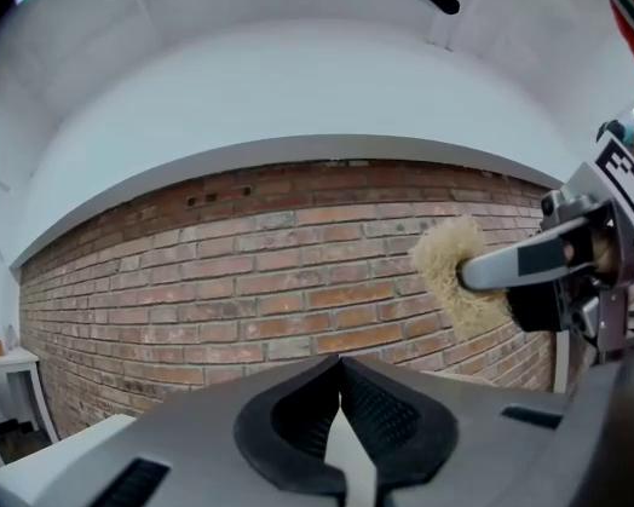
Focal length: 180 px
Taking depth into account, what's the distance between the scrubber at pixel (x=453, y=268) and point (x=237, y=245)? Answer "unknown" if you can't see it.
About 50.7 cm
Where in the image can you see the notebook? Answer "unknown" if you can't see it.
unknown
